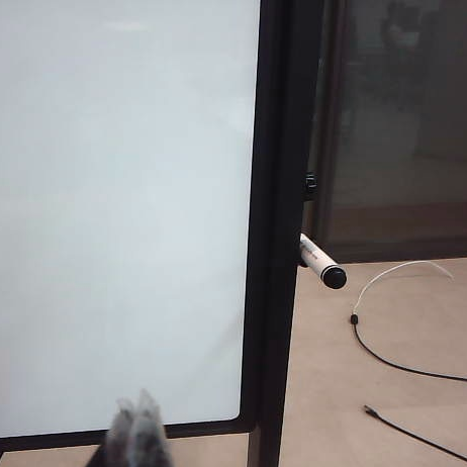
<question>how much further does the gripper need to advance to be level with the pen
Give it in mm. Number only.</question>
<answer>200</answer>
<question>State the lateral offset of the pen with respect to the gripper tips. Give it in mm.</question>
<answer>right 102</answer>
